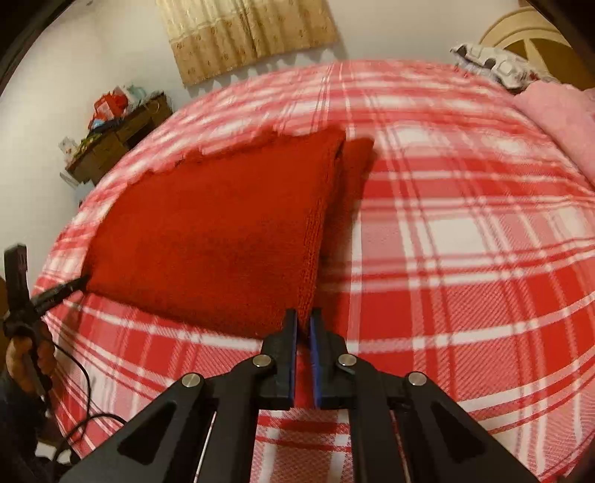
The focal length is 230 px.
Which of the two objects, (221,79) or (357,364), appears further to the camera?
(221,79)

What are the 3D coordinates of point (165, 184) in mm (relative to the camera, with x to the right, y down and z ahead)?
(-203, -107, 289)

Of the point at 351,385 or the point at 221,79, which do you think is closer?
the point at 351,385

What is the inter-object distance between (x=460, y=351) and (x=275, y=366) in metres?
0.104

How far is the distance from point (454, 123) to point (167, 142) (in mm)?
713

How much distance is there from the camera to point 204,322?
0.151m

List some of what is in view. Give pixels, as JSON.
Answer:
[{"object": "black cable", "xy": [78, 427]}]

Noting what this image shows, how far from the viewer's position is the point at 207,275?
0.531 feet

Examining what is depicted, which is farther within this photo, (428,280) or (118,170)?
(118,170)

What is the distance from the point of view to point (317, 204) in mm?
161

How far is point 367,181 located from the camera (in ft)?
0.698

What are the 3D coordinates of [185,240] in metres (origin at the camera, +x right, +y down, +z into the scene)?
(-0.102, -0.013, 0.186)

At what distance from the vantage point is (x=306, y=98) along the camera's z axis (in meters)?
0.426

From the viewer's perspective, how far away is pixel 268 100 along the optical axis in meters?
0.501

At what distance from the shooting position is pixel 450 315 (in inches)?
4.51

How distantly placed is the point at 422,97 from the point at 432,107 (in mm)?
69

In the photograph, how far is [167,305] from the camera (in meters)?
0.162

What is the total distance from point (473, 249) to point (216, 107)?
0.856 m
